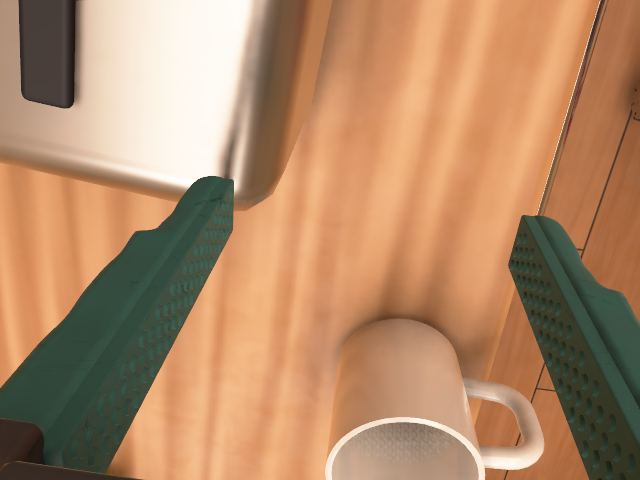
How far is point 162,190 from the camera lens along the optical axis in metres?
0.185

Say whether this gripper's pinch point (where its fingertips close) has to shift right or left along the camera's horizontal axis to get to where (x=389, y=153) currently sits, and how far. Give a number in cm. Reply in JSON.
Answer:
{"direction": "right", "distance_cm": 2.1}

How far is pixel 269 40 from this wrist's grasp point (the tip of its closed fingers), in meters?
0.059

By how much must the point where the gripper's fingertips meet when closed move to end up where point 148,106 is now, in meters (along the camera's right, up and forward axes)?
(-0.065, 0.034, 0.002)

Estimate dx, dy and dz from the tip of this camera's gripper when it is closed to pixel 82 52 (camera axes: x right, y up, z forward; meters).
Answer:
(-0.083, 0.048, -0.003)

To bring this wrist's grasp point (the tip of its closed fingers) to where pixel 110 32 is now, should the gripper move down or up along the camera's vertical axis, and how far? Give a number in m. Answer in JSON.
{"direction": "up", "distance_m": 0.053}

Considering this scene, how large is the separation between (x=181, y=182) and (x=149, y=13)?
5.0cm

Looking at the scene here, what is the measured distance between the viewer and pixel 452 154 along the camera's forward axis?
0.302 metres

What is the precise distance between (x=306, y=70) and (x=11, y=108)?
92 millimetres

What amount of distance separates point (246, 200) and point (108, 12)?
0.217 ft

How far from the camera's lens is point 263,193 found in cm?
18.8

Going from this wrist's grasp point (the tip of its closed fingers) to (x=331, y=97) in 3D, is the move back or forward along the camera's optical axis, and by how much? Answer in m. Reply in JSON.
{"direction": "forward", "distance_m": 0.126}

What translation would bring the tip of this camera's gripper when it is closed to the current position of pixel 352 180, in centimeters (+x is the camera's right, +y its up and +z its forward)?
(0.2, 2.7, 14.5)

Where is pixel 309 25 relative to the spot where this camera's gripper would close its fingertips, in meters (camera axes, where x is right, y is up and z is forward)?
(-0.018, 0.058, 0.004)

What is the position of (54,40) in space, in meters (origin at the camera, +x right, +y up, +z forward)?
(-0.073, 0.055, 0.159)

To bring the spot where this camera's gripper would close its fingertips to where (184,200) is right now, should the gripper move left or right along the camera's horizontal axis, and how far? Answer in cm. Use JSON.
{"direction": "left", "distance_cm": 5.0}

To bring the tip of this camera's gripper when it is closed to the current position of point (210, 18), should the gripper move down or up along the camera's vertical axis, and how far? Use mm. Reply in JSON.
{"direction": "up", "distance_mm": 55}

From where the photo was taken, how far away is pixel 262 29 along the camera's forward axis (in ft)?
0.522

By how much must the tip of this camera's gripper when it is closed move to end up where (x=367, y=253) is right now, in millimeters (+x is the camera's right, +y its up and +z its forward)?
(12, -13, 164)

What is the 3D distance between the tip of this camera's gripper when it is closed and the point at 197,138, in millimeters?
58
